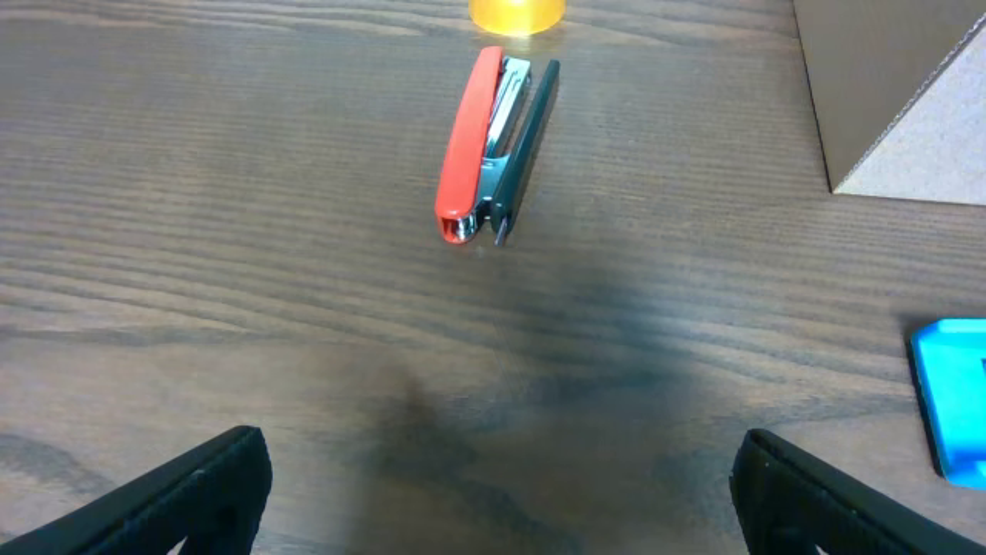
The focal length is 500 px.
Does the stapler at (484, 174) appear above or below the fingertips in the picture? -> Above
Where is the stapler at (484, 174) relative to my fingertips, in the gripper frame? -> 5 millimeters left, 20 millimeters up, 131 millimeters forward
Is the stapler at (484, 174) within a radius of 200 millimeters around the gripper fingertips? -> Yes
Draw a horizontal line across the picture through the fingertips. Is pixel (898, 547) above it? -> No
